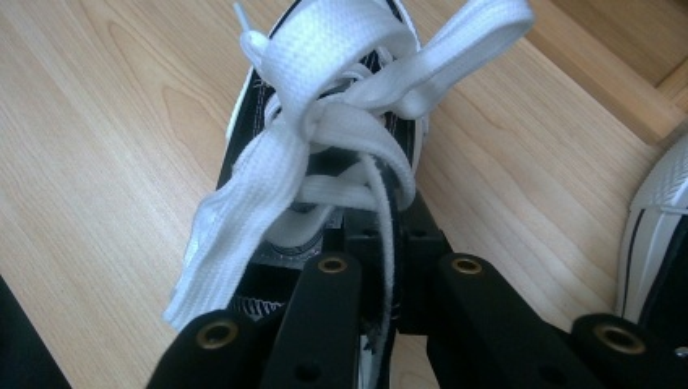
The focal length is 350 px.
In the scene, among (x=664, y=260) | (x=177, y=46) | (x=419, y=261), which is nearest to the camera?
(x=419, y=261)

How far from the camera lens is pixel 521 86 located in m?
0.205

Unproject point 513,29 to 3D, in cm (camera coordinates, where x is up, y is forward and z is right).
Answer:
(3.9, 8.3, 4.0)

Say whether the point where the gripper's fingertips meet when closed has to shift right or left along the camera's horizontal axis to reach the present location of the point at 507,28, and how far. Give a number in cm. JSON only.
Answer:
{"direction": "right", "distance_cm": 3.0}

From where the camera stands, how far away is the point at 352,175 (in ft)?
0.334

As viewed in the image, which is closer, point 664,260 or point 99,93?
point 664,260

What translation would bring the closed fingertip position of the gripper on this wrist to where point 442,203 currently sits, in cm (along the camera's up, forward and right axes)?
(0.1, 7.9, 4.5)

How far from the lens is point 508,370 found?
4.7 centimetres

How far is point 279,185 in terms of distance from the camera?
0.084 meters

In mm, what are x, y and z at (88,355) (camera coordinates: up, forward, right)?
(-81, 176, -128)

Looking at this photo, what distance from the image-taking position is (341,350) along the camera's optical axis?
0.052 m

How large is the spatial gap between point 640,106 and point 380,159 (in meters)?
0.187

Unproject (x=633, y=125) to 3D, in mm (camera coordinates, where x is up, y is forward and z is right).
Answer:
(38, 197, 163)

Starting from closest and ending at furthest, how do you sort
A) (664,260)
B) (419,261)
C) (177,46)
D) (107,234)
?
(419,261) < (664,260) < (107,234) < (177,46)

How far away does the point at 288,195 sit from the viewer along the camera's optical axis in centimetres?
8.6

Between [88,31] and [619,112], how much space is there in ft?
1.042

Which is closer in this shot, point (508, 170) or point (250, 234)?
point (250, 234)

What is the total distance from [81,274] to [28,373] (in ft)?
0.172

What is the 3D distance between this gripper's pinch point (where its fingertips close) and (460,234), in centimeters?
9.3

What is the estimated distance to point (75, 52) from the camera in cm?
21.2

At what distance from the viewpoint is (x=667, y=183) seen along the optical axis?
0.555 ft

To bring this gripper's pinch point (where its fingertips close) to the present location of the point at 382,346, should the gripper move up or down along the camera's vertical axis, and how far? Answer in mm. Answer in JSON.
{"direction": "down", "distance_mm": 29}

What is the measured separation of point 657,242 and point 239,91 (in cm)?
22.5

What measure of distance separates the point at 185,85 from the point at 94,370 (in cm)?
15.9

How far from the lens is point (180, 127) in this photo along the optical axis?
0.661ft

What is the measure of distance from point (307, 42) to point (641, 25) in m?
0.240

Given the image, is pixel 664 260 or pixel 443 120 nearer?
pixel 664 260
